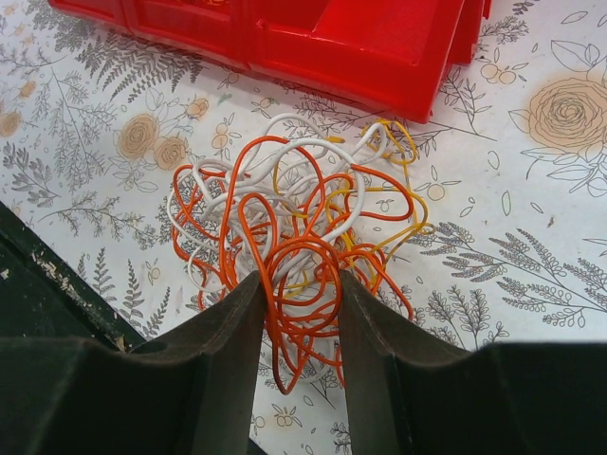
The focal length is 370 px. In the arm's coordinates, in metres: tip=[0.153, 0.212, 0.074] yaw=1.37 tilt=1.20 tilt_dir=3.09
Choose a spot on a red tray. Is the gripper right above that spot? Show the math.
Red tray: pixel (382, 54)
Going straight down, the gripper lands at: (342, 297)
Offset right in the picture: about 0.036 m
Offset up in the picture: about 0.112 m
Picture right, in the arm's axes = (cos(yaw), sin(yaw)) = (cos(1.37), sin(1.37)) = (0.199, 0.980)
Picture up, in the arm's axes = (-sin(yaw), cos(yaw)) = (-0.980, 0.199)
Move = offset right * picture right + offset up * picture up = 0.036 * (0.199, 0.980) + 0.112 * (-0.980, 0.199) = (-0.103, 0.058) m
New position = tip + move = (0.153, 0.212) + (-0.103, 0.058) = (0.050, 0.270) m
Length of the move = sqrt((-0.103)^2 + 0.058^2) = 0.118 m
Lined up (within 0.02 m)? 0.118 >= 0.02, so no
